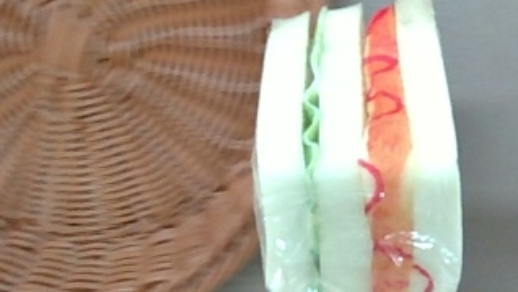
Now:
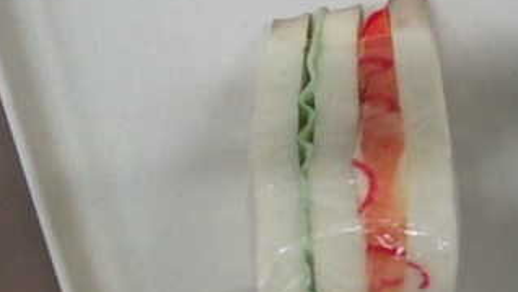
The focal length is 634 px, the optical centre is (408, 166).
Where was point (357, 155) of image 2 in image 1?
moved
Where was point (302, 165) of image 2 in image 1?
moved
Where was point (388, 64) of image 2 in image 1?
moved
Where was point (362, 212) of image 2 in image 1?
moved
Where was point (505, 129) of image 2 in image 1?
out of view
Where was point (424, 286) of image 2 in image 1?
moved
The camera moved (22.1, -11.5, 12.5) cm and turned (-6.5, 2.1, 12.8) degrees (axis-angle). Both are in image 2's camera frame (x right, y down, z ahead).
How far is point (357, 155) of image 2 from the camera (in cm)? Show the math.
In image 1: it moved, so can't triangulate
Estimated depth ≈ 14.7 cm
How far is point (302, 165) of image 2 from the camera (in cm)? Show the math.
In image 1: it moved, so can't triangulate
Estimated depth ≈ 14.5 cm
